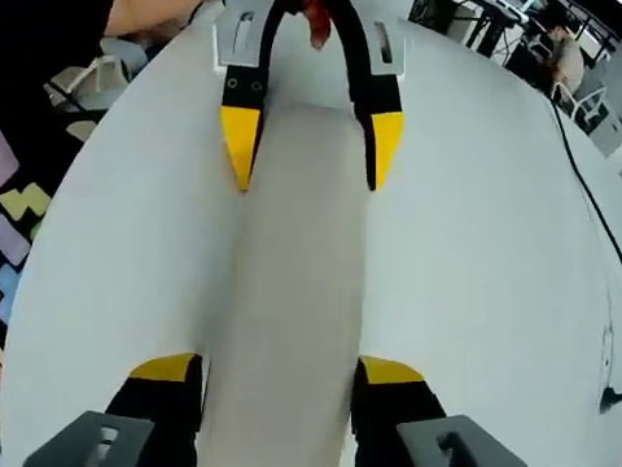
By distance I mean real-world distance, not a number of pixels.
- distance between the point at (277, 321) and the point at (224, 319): 2.2 centimeters
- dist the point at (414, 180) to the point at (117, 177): 20.4 centimeters
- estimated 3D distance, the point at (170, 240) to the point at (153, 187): 4.0 centimeters
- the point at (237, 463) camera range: 7.1 centimeters
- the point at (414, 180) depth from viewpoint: 17.9 centimeters
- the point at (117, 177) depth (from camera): 14.8 centimeters
